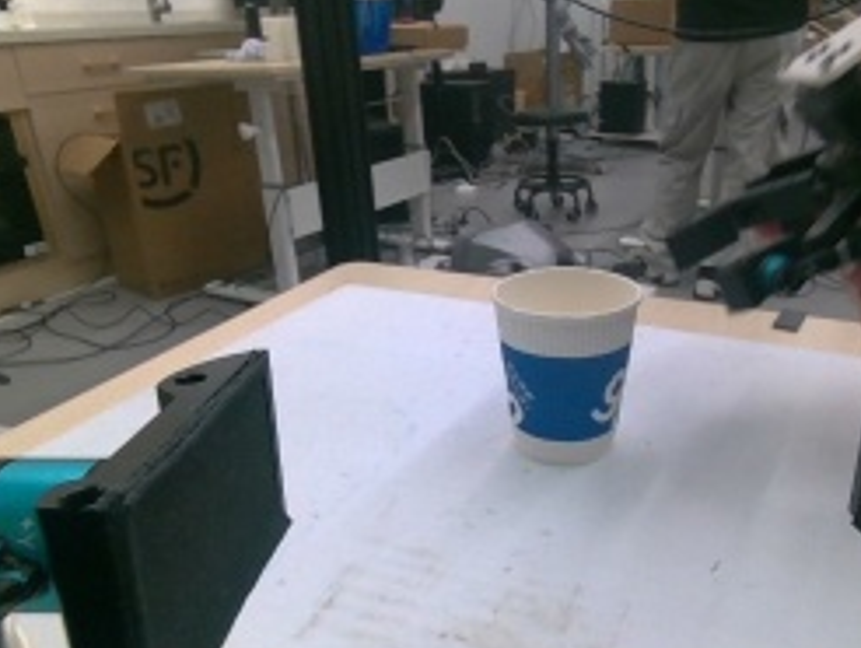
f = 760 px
Grasp planning: width of the cup at (586, 366)? Answer: 2.6 in
Tell me how far into the scene the cup at (586, 366) sits, measured from the camera. Answer: 15.3 in
Report the longest visible dimension of the cup at (586, 366). Answer: 4.3 in
